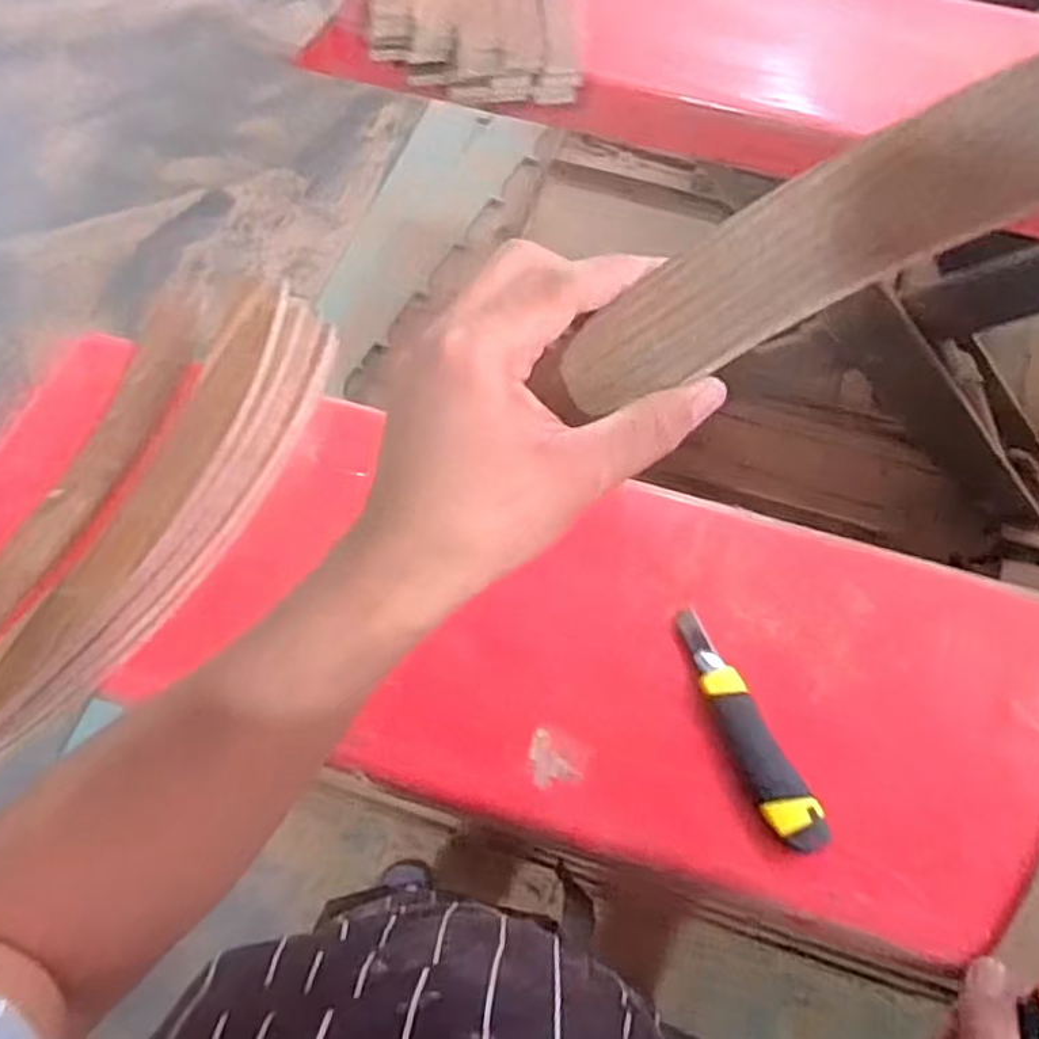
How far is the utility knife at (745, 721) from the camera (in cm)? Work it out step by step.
Opposite edges: (674, 621), (817, 851)
Physical size across the view: about 20.7 cm
Size in the image = sqrt((817 - 674)^2 + (851 - 621)^2) = 271 px
Focal length: about 810 px
Distance from the camera = focal length * physical size / size in the image = 810 * 20.7 / 271 = 61.9 cm
